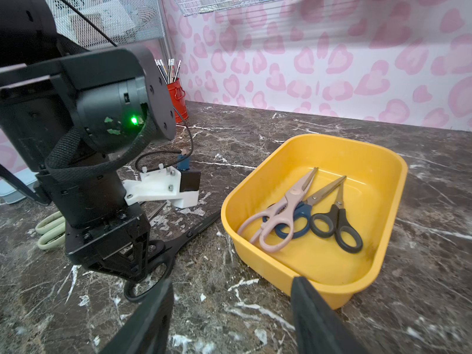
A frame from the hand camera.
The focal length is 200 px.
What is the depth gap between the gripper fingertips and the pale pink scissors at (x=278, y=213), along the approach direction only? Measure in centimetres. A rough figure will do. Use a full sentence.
In the pointing direction, the distance still to close between the jaws and the pale pink scissors at (x=278, y=213) is 17cm.
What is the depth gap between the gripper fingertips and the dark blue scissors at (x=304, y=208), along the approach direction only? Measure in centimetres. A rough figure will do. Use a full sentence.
In the pointing direction, the distance still to close between the jaws and the dark blue scissors at (x=304, y=208) is 18cm.
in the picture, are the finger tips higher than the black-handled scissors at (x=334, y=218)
Nope.
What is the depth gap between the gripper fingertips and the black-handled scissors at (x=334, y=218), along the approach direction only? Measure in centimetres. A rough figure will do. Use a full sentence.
In the pointing direction, the distance still to close between the jaws and the black-handled scissors at (x=334, y=218) is 16cm.
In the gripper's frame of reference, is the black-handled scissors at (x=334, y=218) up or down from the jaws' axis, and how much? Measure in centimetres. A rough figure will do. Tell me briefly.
The gripper should go 8cm down.
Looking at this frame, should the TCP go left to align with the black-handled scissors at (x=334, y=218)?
Nope
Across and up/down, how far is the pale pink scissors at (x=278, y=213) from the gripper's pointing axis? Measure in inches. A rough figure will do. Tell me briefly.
Shift 3in right and 3in down.
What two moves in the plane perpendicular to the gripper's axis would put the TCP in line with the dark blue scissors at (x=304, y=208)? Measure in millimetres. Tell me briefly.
It's 110mm right and 80mm down in the gripper's frame.
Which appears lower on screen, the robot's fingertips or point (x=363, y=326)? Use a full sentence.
Point (x=363, y=326) is lower in the frame.
